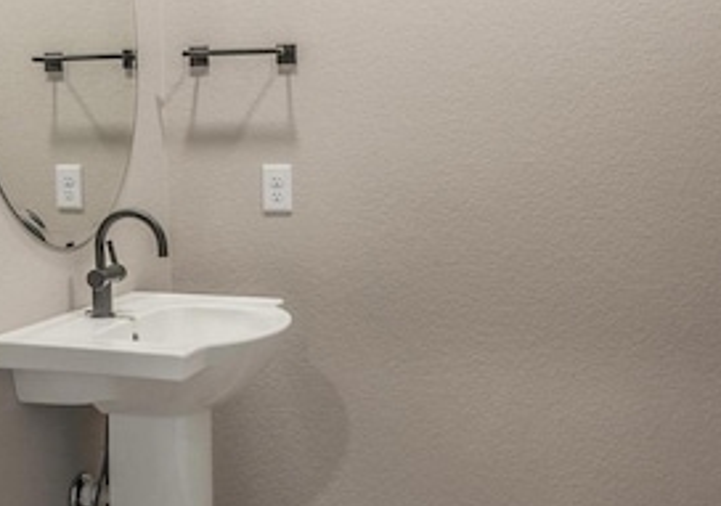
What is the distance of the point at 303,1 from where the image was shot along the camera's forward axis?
7.40 ft

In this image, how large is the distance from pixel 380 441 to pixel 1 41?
1.29 m

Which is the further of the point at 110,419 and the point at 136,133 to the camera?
the point at 136,133

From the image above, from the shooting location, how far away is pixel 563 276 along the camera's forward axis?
2136mm

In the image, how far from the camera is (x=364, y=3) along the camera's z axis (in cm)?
221

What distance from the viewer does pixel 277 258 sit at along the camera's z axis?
230 cm

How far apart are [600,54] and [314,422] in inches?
45.6

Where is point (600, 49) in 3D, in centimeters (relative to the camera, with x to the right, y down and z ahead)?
(56, -47, 209)

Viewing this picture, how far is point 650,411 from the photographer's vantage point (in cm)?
210

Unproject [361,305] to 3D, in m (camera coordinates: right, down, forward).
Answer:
(0.00, 0.14, 2.26)

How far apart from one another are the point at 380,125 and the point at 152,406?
93 cm

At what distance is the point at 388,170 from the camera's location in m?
2.22

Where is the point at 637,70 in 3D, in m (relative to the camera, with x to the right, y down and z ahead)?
(0.64, -0.42, 2.07)

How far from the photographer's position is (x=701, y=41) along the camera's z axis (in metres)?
2.03

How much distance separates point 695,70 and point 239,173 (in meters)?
1.13

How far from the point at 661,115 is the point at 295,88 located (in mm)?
891

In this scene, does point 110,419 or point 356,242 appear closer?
point 110,419

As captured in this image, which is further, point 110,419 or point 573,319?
point 573,319

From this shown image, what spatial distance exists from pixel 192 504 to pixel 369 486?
633mm

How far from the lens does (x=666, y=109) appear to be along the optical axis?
80.9 inches

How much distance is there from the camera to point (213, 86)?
2328mm
